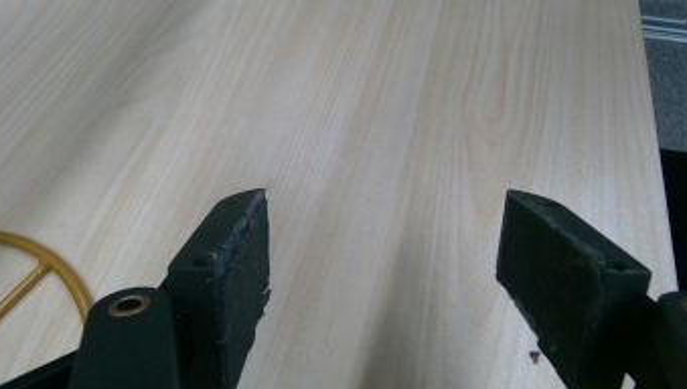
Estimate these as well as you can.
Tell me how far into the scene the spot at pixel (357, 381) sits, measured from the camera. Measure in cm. Its depth is about 15 cm.
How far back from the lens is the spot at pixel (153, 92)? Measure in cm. 23 cm, roughly.
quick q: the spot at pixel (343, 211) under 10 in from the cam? Yes
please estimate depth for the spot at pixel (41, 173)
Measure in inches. Approximately 8 in.
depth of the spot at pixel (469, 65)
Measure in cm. It's about 23 cm away.
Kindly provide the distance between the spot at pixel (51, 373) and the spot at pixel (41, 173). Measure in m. About 0.17 m.
